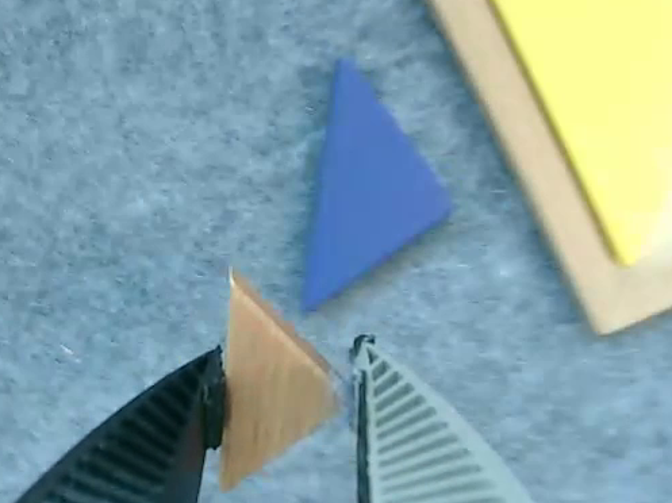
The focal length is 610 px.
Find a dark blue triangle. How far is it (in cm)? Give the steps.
Pixel: (380, 195)
Endpoints: (318, 184), (449, 202)
Span in pixels = √((449 - 318)² + (202 - 184)²) = 132 px
Physical span ≈ 3.2 cm
Distance = focal length × physical span / span in pixels = 610 × 3.2 / 132 = 14.8 cm
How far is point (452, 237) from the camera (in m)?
0.157
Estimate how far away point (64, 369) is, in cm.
18.3
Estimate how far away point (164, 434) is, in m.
0.102
